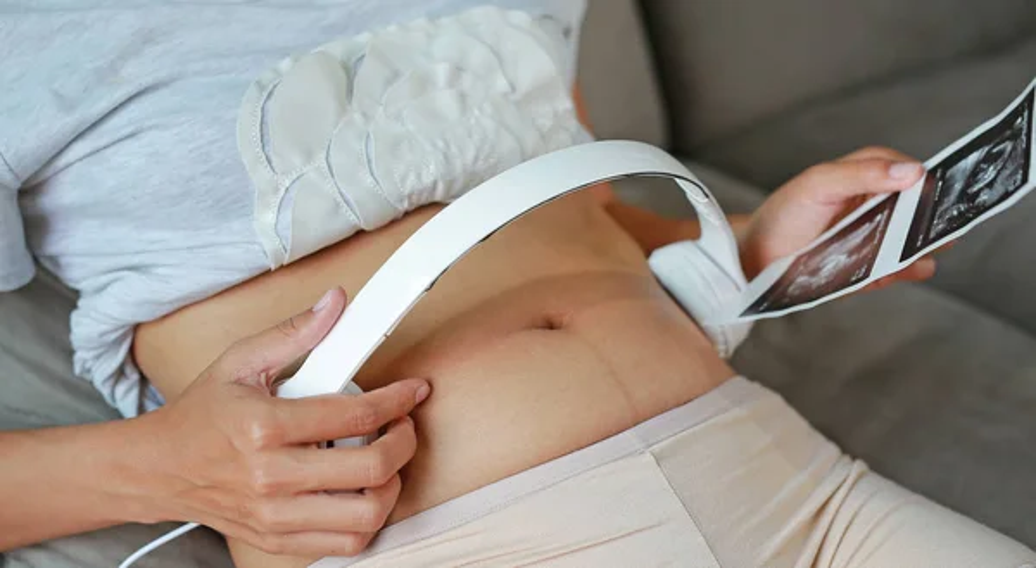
object length the ultrasound scan image at (972, 180):
9.6 cm.
the white headphones at (506, 204) length:
20.2 cm.
nearer the camera, the white headphones at (506, 204) or the headphone ear cup at (700, 290):
The white headphones.
